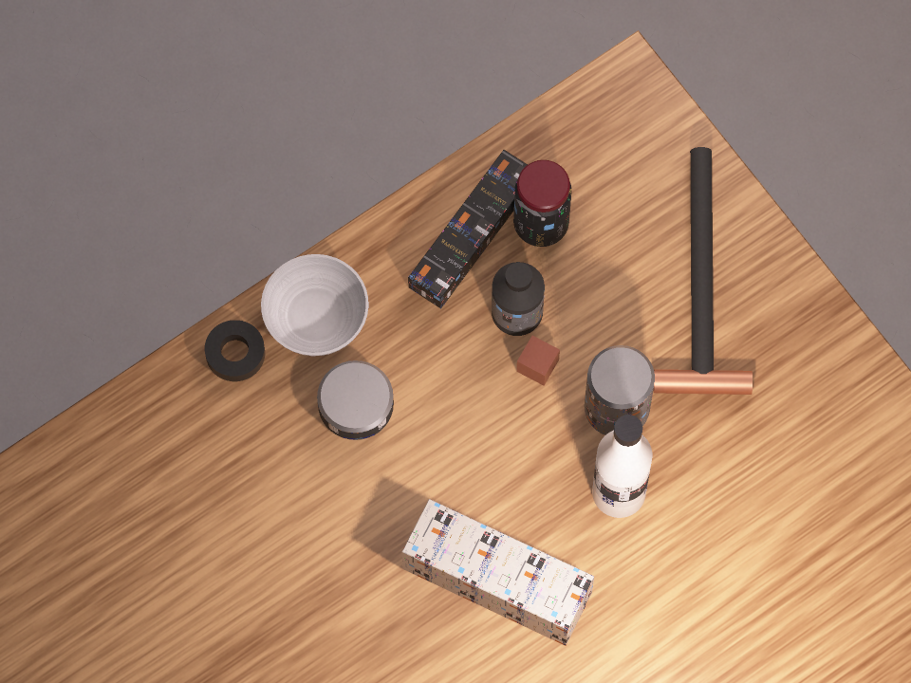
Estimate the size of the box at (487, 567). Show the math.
True size ≈ 20.5 cm
Edges: (412, 532), (582, 612)
Apparent size = √((582 - 412)² + (612 - 532)²) = 188 px
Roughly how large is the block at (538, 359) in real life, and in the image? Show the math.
True size ≈ 4.4 cm
Edges: (528, 377), (547, 343)
Apparent size = √((547 - 528)² + (377 - 343)²) = 39 px
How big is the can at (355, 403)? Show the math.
True size ≈ 8.9 cm
Edges: (355, 360), (355, 439)
Apparent size = 439 - 360 = 79 px
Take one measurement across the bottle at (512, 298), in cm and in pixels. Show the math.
True size ≈ 5.7 cm
Edges: (492, 298), (543, 298)
Apparent size = 543 - 492 = 51 px
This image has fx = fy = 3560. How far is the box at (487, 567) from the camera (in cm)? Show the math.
Depth = focal length · true size / apparent size = 3560 · 20.5 / 188 = 388.2 cm
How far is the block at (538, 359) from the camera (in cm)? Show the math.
Depth = focal length · true size / apparent size = 3560 · 4.4 / 39 = 401.6 cm
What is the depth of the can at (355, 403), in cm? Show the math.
Depth = focal length · true size / apparent size = 3560 · 8.9 / 79 = 401.1 cm
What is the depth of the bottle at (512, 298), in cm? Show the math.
Depth = focal length · true size / apparent size = 3560 · 5.7 / 51 = 397.9 cm
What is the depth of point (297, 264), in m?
4.03
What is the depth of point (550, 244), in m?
4.06
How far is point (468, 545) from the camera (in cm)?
387.5
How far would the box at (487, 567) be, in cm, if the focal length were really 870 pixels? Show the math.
Depth = focal length · true size / apparent size = 870 · 20.5 / 188 = 94.9 cm
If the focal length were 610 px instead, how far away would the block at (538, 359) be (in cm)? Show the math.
Depth = focal length · true size / apparent size = 610 · 4.4 / 39 = 68.8 cm
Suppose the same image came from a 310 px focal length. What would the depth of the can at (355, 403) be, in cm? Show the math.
Depth = focal length · true size / apparent size = 310 · 8.9 / 79 = 34.9 cm
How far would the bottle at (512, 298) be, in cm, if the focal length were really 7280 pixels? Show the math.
Depth = focal length · true size / apparent size = 7280 · 5.7 / 51 = 813.6 cm
